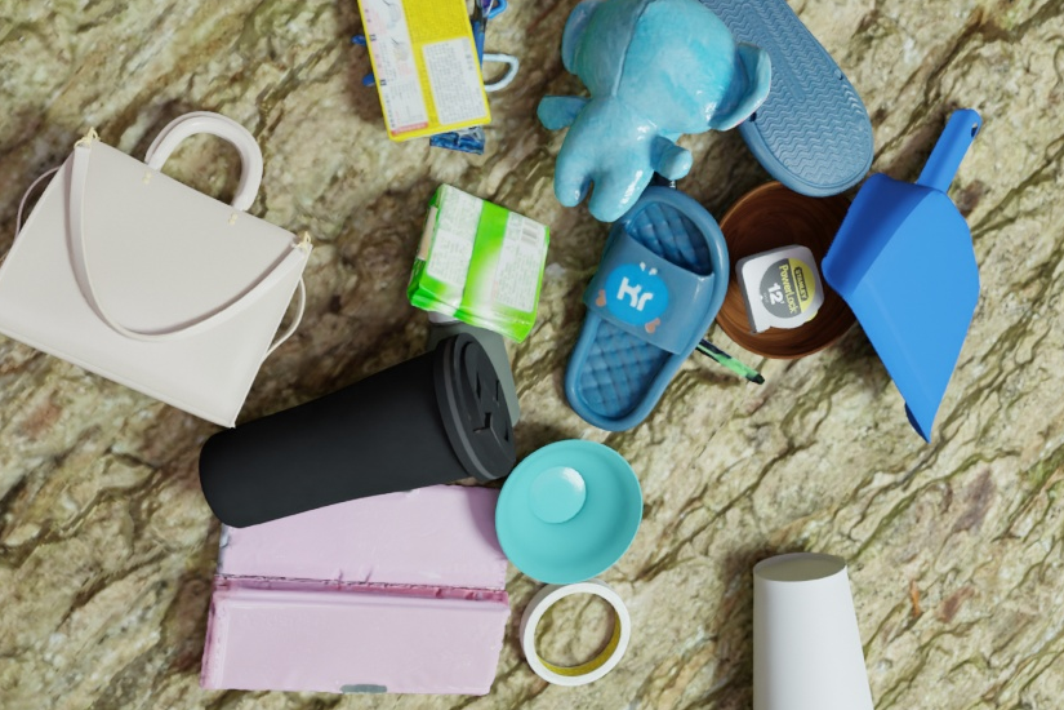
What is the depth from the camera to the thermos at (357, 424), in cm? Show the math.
Edges: (198, 466), (507, 403)
True span across the view ≈ 22.6 cm
Span in the image = √((507 − 198)² + (466 − 403)²) = 315 px
Focal length ≈ 1180 px
Distance = focal length × true span / span in the image = 1180 × 22.6 / 315 = 84.7 cm
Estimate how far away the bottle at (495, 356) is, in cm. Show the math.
Edges: (427, 314), (516, 393)
True span across the view ≈ 9.3 cm
Span in the image = √((516 − 427)² + (393 − 314)²) = 119 px
Distance = focal length × true span / span in the image = 1180 × 9.3 / 119 = 92.2 cm
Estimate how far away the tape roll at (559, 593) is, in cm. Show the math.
Edges: (521, 633), (631, 633)
True span across the view ≈ 9.4 cm
Span in the image = 631 − 521 = 110 px
Distance = focal length × true span / span in the image = 1180 × 9.4 / 110 = 100.8 cm
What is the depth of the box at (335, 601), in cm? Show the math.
Edges: (211, 596), (508, 596)
True span across the view ≈ 23.4 cm
Span in the image = 508 − 211 = 297 px
Distance = focal length × true span / span in the image = 1180 × 23.4 / 297 = 93.0 cm
